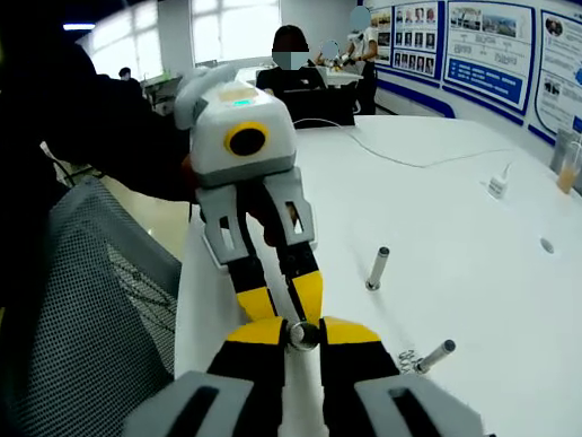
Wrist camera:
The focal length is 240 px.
Q: Calculate the distance from pixel (173, 237) to pixel (262, 24). (in m)
A: ~4.04 m
Q: Report the depth value at pixel (328, 23). (in m)
A: 3.32 m.
Q: For pixel (338, 130) and pixel (173, 237), which is farther from the camera?
A: Farther: pixel (173, 237)
